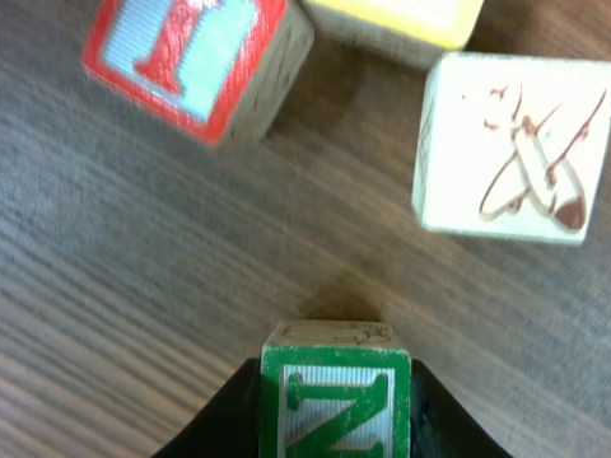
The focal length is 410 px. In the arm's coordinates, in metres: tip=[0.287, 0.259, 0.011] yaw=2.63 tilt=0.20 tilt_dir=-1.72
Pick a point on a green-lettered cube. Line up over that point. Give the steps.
Green-lettered cube: pixel (335, 363)
Where the gripper would land: (335, 379)
Error right in the picture ≈ 0.002 m
Error up in the picture ≈ 0.013 m
Picture right, in the arm's axes = (cos(yaw), sin(yaw)) = (cos(2.63), sin(2.63)) = (-0.872, 0.490)
Picture up, in the arm's axes = (-sin(yaw), cos(yaw)) = (-0.490, -0.872)
Move = error right × picture right + error up × picture up = 0.002 × (-0.872, 0.490) + 0.013 × (-0.490, -0.872) = (-0.008, -0.010) m
Goal = tip + move = (0.287, 0.259) + (-0.008, -0.010) = (0.279, 0.249) m
Distance to move = √((-0.008)² + (-0.010)²) = 0.013 m
Lined up already (within 0.02 m)? 0.013 < 0.02, so yes
